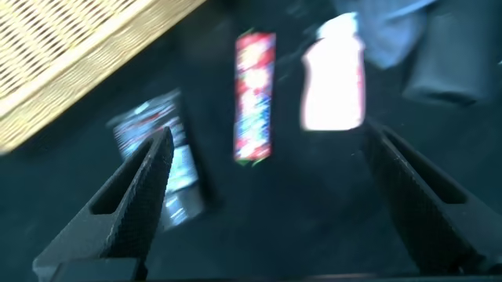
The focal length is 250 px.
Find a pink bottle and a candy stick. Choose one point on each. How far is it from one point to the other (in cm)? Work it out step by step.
Pink bottle: pixel (335, 82), depth ~ 25.4 cm
Candy stick: pixel (255, 95), depth ~ 26.0 cm
Difference across the image ~ 8.1 cm
Depth difference = 26.0 - 25.4 = 0.6 cm
Distance = sqrt(difference across the image**2 + depth difference**2) = sqrt(8.1**2 + 0.6**2) = 8.1 cm
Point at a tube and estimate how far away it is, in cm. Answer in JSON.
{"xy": [183, 168], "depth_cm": 24.8}
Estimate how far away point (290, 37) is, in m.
0.28
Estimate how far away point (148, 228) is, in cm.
9.1
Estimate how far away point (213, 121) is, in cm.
27.8
